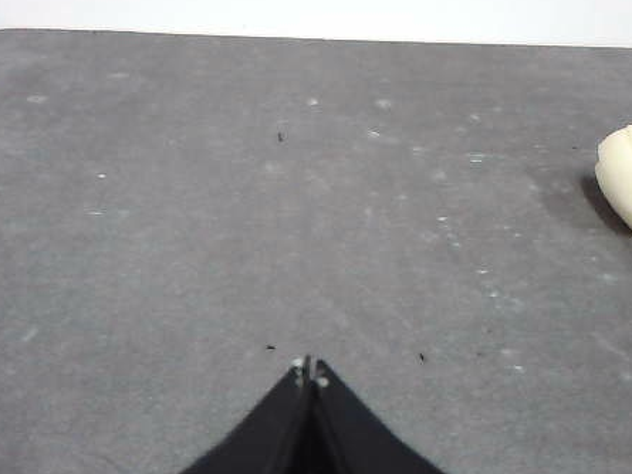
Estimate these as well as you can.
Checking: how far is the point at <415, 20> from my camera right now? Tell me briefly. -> About 73.0 cm.
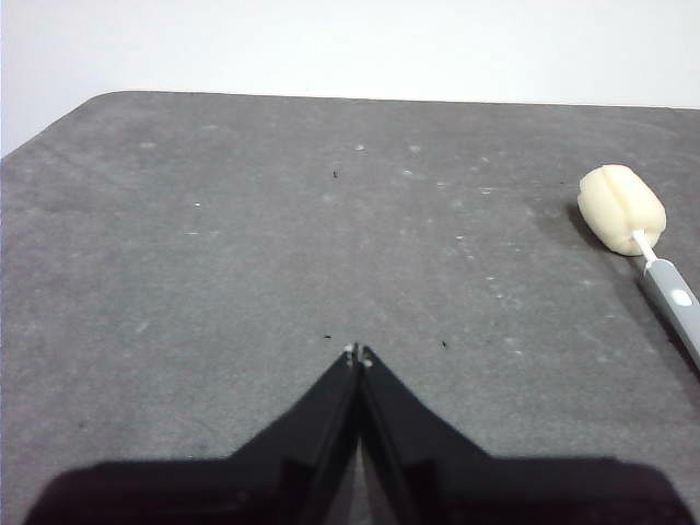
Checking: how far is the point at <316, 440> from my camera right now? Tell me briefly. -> About 8.5 cm.
